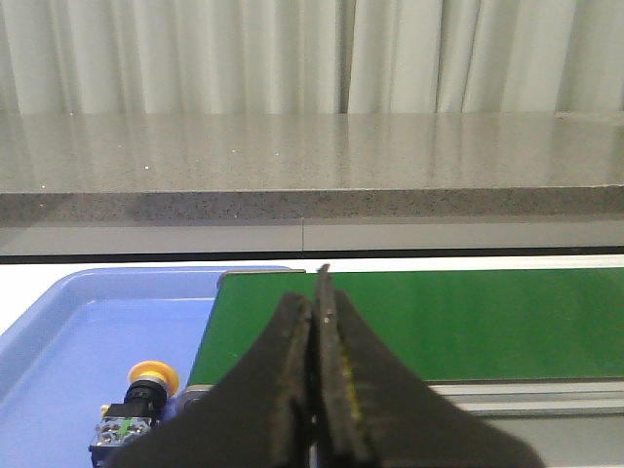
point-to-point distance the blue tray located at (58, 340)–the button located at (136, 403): 6 inches
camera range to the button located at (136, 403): 13 inches
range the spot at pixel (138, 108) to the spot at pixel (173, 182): 20 inches
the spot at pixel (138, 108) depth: 40 inches
